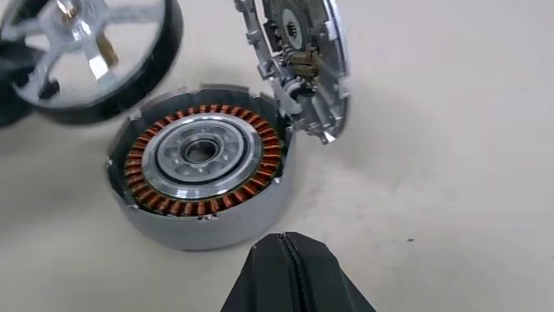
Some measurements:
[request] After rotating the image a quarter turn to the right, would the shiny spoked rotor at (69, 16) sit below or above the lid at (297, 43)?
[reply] Above
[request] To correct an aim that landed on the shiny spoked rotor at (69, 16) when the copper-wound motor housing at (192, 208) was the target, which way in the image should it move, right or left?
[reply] Right
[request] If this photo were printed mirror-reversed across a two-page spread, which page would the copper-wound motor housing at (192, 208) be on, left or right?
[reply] Right
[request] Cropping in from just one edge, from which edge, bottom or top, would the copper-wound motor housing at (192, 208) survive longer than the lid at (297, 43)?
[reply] Top
